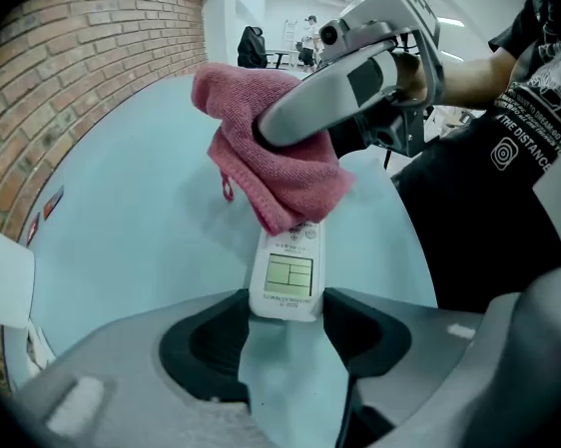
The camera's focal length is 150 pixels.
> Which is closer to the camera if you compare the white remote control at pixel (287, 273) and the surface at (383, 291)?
the white remote control at pixel (287, 273)
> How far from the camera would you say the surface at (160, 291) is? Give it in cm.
10.0 centimetres
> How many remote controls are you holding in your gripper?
Just one
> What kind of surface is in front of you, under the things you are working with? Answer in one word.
Table
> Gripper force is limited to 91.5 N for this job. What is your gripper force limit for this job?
My gripper force limit is 91.5 N.
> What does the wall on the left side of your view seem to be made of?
Reddish-brown bricks
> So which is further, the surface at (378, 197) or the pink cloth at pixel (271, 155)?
the surface at (378, 197)
